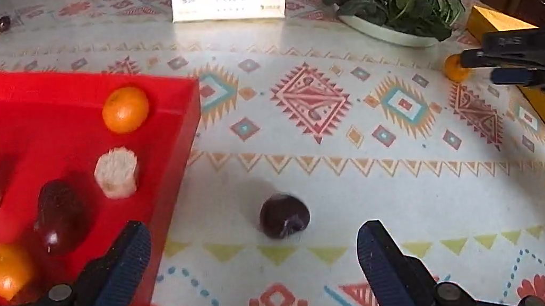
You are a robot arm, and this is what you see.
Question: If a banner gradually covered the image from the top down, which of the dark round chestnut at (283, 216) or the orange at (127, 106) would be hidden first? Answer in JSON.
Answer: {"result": "the orange"}

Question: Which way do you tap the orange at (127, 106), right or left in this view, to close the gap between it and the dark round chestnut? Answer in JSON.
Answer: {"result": "right"}

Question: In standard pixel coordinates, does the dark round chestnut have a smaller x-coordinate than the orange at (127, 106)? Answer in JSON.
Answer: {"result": "no"}

